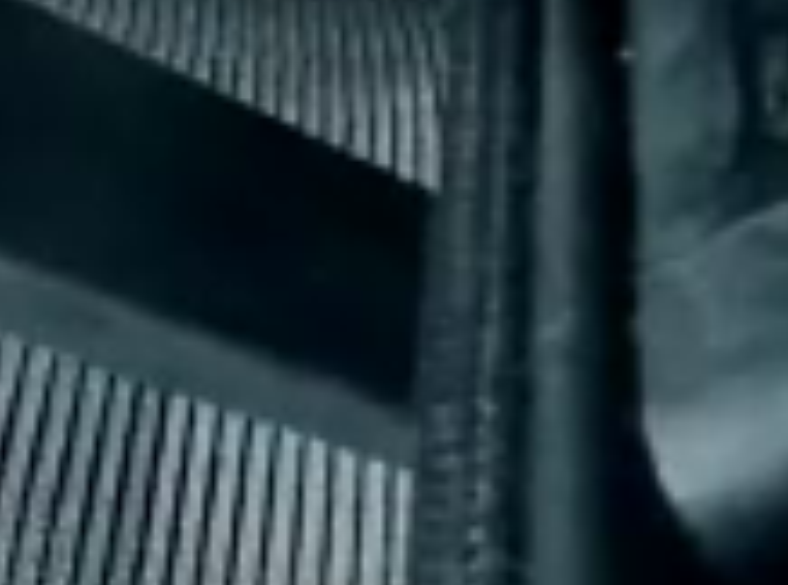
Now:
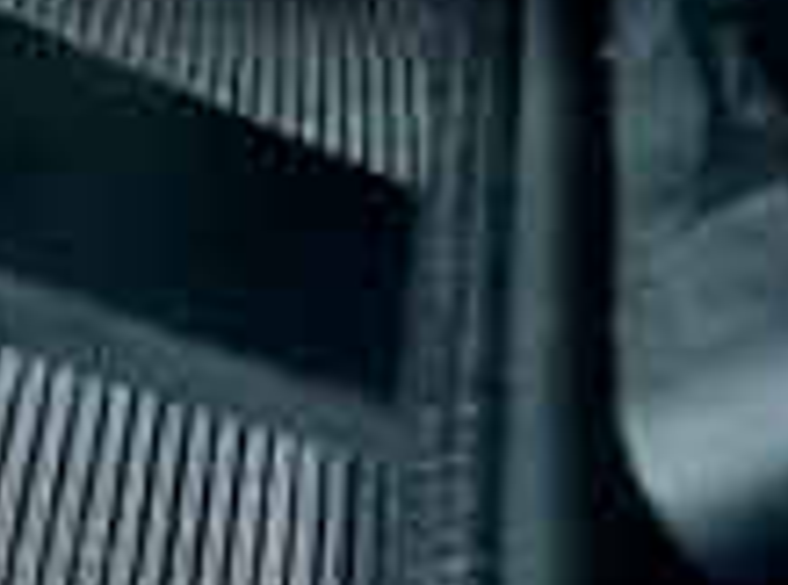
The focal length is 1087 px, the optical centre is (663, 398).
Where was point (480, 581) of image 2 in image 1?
moved
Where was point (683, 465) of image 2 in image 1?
moved
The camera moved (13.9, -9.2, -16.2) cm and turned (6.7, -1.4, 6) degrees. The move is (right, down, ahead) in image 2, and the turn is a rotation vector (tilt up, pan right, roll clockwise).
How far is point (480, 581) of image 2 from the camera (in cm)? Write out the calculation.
Match in image 1: it moved, so can't triangulate
Estimated depth ≈ 8.2 cm
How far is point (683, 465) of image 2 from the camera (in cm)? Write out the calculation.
Match in image 1: it moved, so can't triangulate
Estimated depth ≈ 8.2 cm
